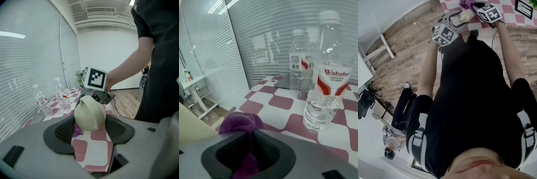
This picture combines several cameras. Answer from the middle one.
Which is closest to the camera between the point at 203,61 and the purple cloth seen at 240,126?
Out of the point at 203,61 and the purple cloth seen at 240,126, closest to the camera is the purple cloth seen at 240,126.
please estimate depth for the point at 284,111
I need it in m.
Measured from the camera, the point at 284,111 is 0.233 m away.
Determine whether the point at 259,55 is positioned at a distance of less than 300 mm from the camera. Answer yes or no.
No
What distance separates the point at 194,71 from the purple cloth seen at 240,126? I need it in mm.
The straight-line distance between the point at 194,71 and the purple cloth seen at 240,126 is 1972 mm.
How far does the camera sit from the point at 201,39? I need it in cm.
Along the camera's viewing axis, the point at 201,39 is 59.2 cm out.
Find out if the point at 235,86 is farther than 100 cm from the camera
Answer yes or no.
No
